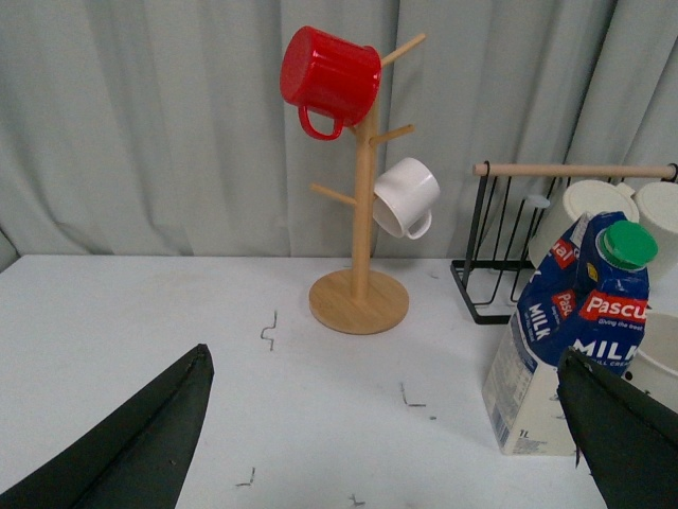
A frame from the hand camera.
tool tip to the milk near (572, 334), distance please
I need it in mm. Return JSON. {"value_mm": 226}
